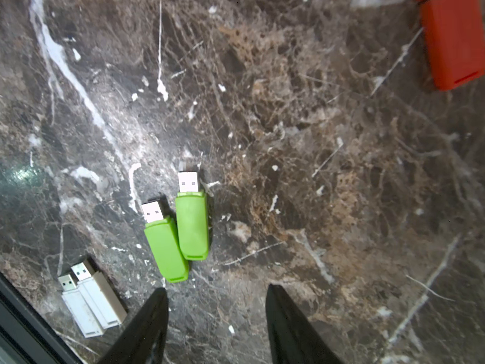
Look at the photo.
Query: If the green usb drive located at column 159, row 228 tows the red drive located at column 450, row 18 behind it, which way is the pair heading in the image, right or left?
Result: Left
Query: Which half of a mirrored copy of this photo contains the green usb drive located at column 159, row 228, left or right?
Result: Right
Query: In normalised coordinates running from -1 at the right edge to +1 at the left edge, is the red drive located at column 450, row 18's horizontal coordinate positive or negative?
Result: Negative
Query: If this photo were flipped upside down, would the red drive located at column 450, row 18 appear below the green usb drive located at column 159, row 228?
Result: Yes
